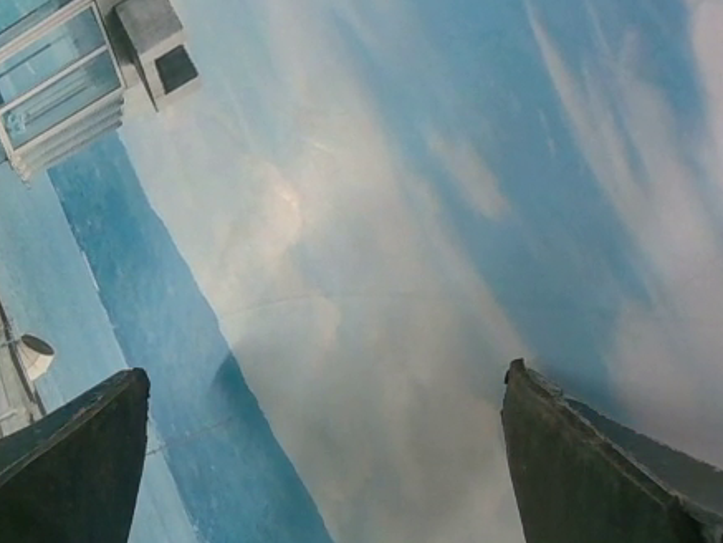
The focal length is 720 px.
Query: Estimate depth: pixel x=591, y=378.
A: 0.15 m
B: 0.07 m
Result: A
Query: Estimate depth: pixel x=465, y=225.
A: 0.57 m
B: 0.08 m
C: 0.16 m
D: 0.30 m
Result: C
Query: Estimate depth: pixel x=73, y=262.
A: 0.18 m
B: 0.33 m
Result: A
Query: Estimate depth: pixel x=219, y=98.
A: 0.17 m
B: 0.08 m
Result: A
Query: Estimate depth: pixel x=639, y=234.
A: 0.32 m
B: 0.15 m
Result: B
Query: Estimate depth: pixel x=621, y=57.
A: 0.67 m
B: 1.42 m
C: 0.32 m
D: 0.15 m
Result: D
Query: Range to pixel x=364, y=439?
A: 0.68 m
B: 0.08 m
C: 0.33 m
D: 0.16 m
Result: D
